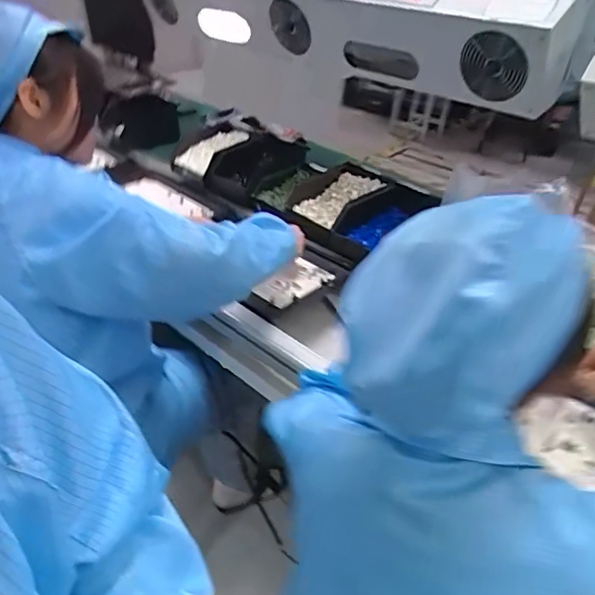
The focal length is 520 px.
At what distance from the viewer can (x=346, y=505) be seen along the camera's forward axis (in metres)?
0.54

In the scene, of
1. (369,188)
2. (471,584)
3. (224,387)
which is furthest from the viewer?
(369,188)

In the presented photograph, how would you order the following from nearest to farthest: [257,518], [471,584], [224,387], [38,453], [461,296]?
[38,453]
[461,296]
[471,584]
[224,387]
[257,518]

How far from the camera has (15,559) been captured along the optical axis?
193 millimetres

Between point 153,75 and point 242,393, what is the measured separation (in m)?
1.01

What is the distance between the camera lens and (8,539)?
18.9cm

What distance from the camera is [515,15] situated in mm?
790

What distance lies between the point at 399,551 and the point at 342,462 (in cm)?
10.0

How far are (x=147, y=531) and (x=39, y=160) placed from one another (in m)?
0.60

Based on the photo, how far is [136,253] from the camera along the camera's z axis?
2.571 ft

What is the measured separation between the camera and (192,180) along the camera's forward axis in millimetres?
1377

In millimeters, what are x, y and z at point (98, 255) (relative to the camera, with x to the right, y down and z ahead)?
(-304, -64, 786)

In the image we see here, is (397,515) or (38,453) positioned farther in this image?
(397,515)

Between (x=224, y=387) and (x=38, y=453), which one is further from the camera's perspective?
(x=224, y=387)

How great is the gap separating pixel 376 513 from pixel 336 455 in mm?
73

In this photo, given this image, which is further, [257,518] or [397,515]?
[257,518]

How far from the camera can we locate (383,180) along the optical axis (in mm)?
1220

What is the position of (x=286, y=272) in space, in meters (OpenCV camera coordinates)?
(-0.025, -0.050, 1.112)

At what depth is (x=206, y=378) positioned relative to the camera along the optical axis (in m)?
1.13

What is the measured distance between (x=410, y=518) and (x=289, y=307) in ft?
1.96

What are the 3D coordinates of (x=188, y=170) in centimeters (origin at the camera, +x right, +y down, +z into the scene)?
(-28.3, -32.2, 136.8)

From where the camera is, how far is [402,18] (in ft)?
2.79

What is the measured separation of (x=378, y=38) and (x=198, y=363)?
698 mm
